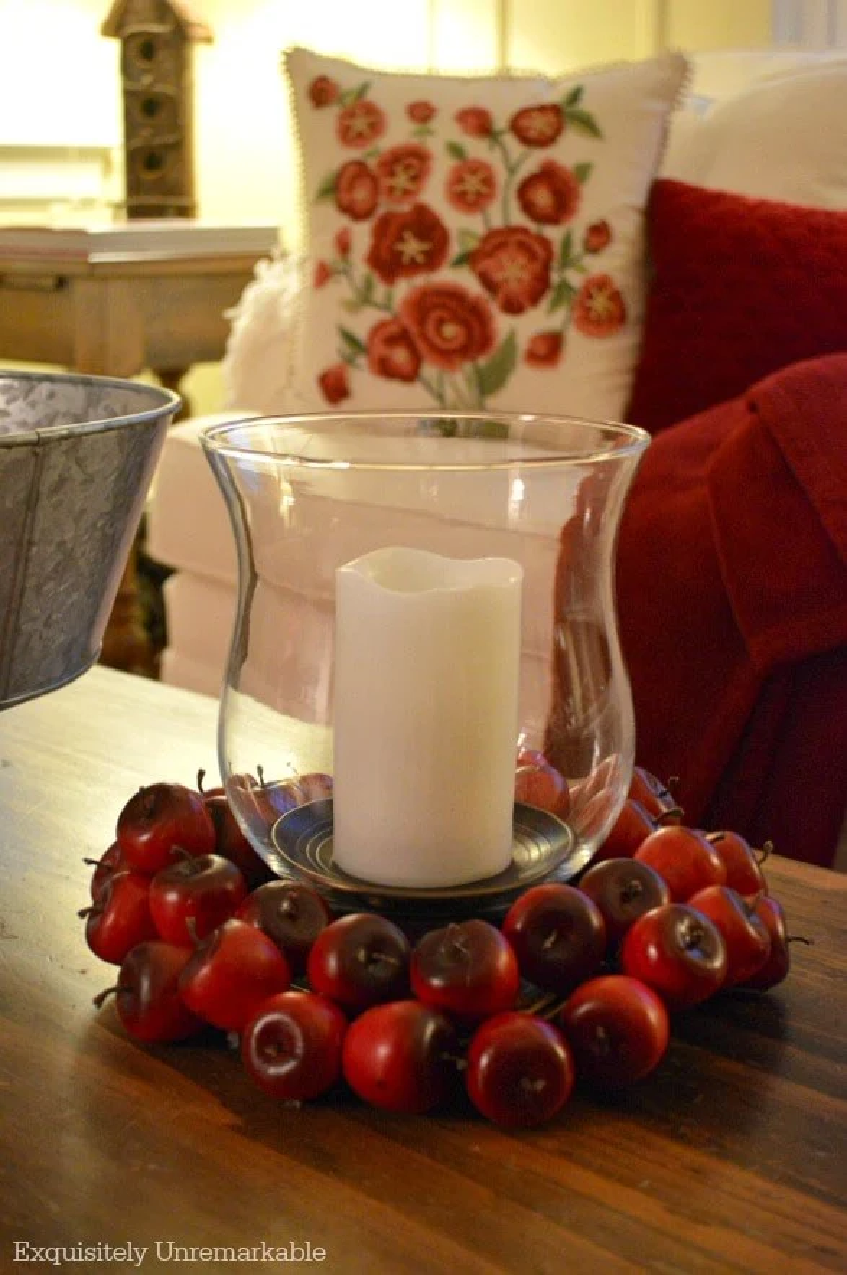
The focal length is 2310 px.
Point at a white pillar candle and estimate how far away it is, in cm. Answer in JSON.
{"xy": [426, 717], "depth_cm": 103.0}
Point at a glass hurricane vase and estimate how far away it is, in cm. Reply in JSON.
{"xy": [424, 651], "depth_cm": 102.4}
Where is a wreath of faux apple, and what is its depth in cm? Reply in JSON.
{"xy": [432, 984], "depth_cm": 95.5}
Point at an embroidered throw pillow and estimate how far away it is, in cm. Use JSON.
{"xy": [476, 234], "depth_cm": 254.2}
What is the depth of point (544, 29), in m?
3.426
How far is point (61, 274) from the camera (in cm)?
311.2
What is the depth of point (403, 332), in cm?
257.3
